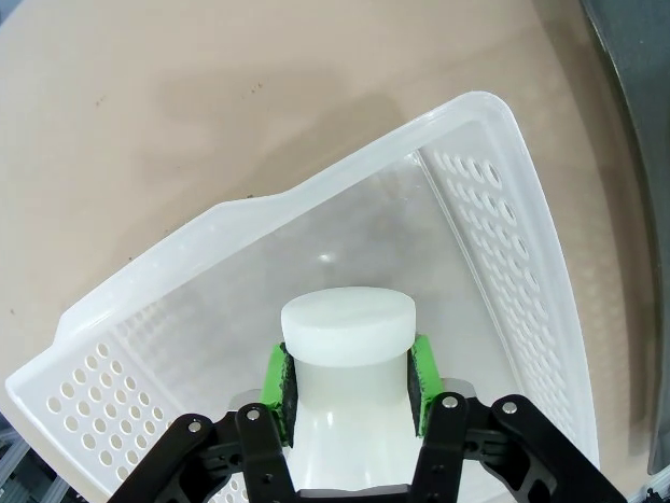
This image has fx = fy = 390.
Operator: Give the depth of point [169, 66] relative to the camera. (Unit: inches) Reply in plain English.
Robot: From the viewpoint of this photo, point [169, 66] is 5.4in away.
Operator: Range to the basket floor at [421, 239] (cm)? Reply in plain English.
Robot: The z-distance from the camera to the basket floor at [421, 239] is 17.4cm.
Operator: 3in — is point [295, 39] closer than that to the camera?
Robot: no
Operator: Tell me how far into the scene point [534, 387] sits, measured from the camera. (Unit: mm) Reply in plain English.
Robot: In this image, the depth of point [534, 387] is roughly 190mm.
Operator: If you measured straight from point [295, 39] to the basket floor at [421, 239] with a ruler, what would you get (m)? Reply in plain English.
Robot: Taking depth into account, point [295, 39] and the basket floor at [421, 239] are 0.102m apart.
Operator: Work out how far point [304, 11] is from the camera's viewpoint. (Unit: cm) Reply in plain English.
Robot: The camera sees point [304, 11] at a depth of 13.7cm.
